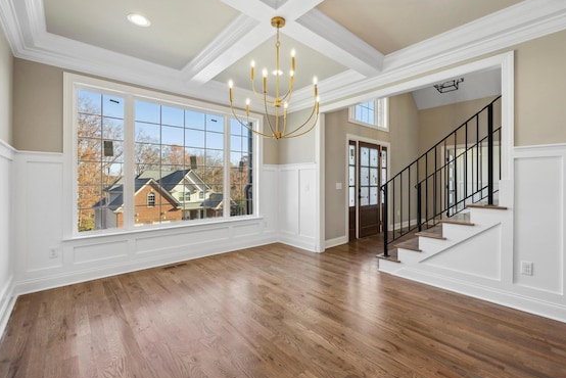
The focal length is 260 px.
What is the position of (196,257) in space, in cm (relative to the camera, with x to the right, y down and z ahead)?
(-134, 107, 411)

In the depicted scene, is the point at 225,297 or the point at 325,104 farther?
the point at 325,104

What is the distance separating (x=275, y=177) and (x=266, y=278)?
2.38m

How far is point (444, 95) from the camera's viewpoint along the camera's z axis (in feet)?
21.5

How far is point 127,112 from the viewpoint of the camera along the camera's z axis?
3.55 meters

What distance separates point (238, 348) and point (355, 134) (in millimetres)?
4593

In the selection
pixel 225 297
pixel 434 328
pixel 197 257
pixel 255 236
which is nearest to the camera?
pixel 434 328

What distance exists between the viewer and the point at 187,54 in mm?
3292

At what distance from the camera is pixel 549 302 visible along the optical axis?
7.60ft

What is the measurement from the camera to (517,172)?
248 centimetres

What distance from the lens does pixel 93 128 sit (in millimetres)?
3353

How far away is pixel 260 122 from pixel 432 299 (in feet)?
12.7

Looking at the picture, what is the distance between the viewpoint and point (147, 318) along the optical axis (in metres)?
2.34

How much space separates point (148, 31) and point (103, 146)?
1.58 m

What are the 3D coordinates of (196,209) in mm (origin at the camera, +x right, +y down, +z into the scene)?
(-1408, 338, 4293)

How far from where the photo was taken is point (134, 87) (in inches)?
140

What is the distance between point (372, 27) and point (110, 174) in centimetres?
361

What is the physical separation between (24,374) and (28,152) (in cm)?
227

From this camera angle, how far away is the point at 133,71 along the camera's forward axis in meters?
3.48

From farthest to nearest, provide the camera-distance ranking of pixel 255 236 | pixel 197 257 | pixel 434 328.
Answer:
pixel 255 236 > pixel 197 257 > pixel 434 328

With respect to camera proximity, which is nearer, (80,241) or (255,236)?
(80,241)

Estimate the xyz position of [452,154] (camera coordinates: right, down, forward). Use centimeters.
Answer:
(439, -89, 670)

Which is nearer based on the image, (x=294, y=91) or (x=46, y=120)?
(x=46, y=120)
